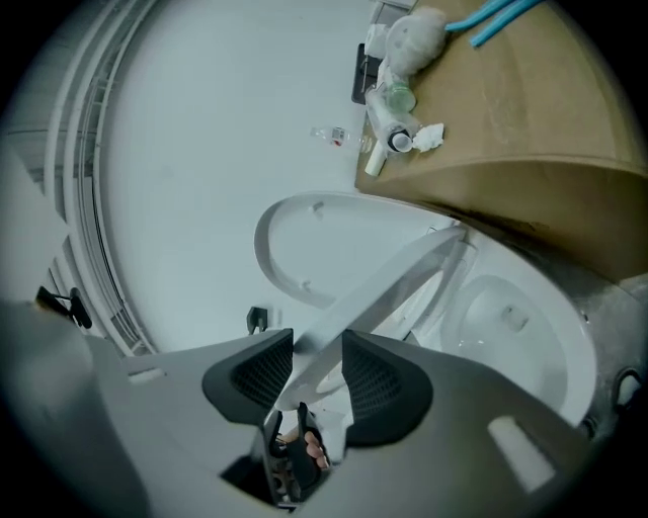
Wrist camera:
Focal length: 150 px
Find the distance between the surface at (x=274, y=308) and the camera. Reply in plain English.

841 mm.

which one is more distant the surface at (x=244, y=143) or the surface at (x=341, y=227)
Reply in plain English.

The surface at (x=244, y=143) is the more distant one.

Tell me the distance from the camera to the surface at (x=311, y=208). Reply in plain English.

The camera is 391 mm from the surface at (x=311, y=208).

Please identify which of the surface at (x=404, y=157) and the surface at (x=238, y=305) is nearest the camera. Reply in plain English.

The surface at (x=404, y=157), it seems.

How far off is the surface at (x=360, y=127) from whoever took this picture? Reply in plain English.

Looks like 496 mm.

